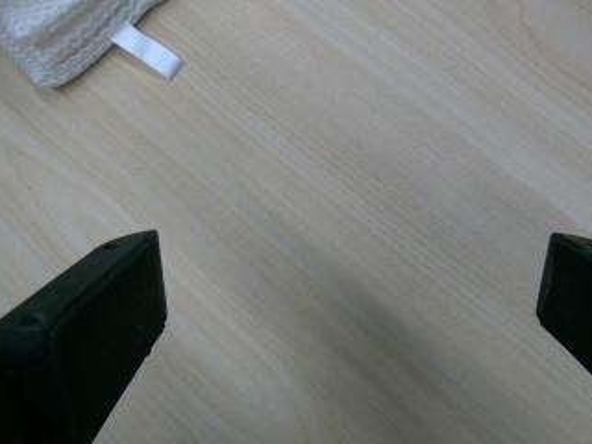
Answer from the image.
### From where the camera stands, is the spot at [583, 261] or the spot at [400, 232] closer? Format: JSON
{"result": "spot at [583, 261]"}

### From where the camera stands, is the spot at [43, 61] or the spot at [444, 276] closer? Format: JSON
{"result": "spot at [444, 276]"}

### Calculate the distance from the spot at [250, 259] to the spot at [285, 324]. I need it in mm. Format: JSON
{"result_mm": 29}

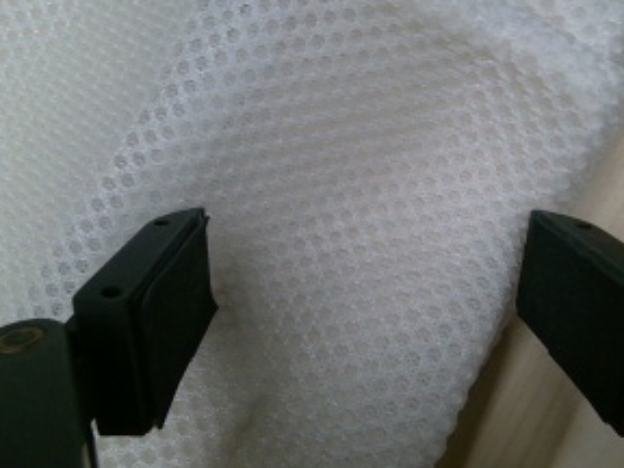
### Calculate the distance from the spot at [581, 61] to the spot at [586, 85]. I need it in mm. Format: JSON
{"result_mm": 5}

